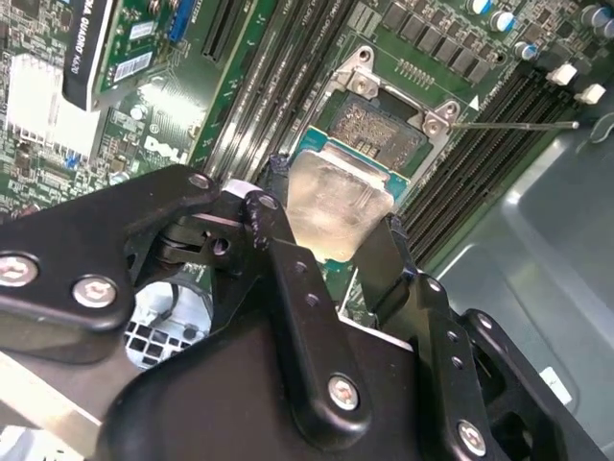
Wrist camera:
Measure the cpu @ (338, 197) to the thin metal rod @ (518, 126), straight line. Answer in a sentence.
The straight-line distance between the cpu @ (338, 197) and the thin metal rod @ (518, 126) is 5.1 inches.

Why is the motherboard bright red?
The motherboard isn't red; it is green.

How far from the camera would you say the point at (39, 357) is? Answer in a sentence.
Along the camera's viewing axis, the point at (39, 357) is 2.2 inches out.

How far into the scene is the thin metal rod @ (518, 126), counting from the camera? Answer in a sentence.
From where the picture was taken, the thin metal rod @ (518, 126) is about 8.1 inches away.

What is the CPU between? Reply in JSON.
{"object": "CPU", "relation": "between", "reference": "gripper fingers"}

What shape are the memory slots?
The memory slots are long, narrow and straight.

